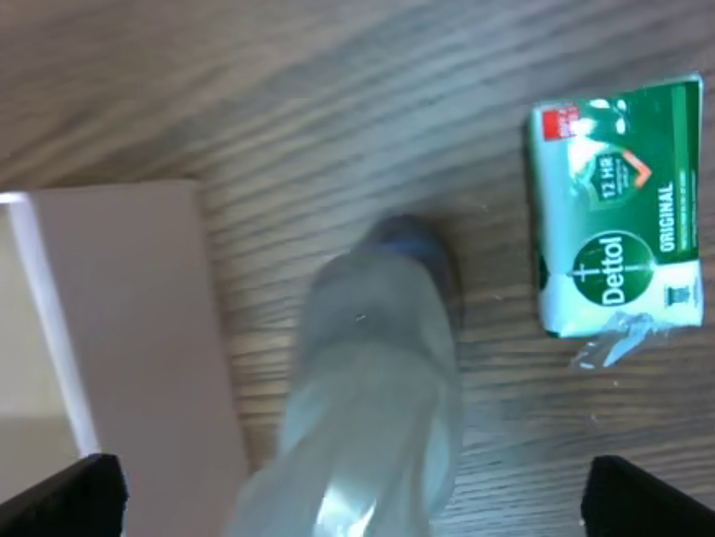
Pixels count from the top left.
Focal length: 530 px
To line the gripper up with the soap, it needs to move 0.10 metres to the right.
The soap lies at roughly 0.19 metres from the camera.
